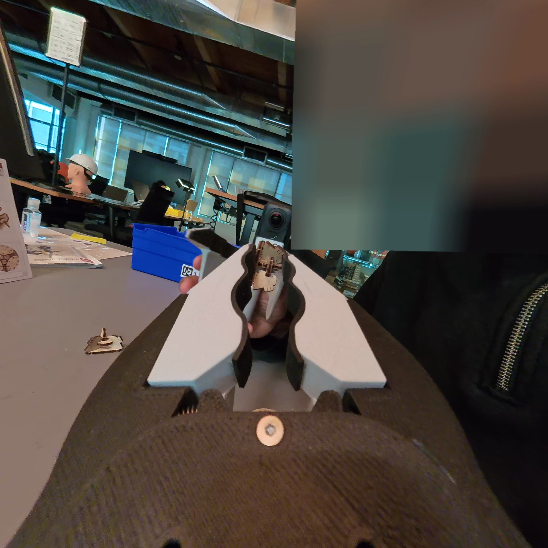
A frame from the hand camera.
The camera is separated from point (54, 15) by 1.61 meters.
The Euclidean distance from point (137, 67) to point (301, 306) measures 6.03 meters.
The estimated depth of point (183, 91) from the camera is 4.25 meters.
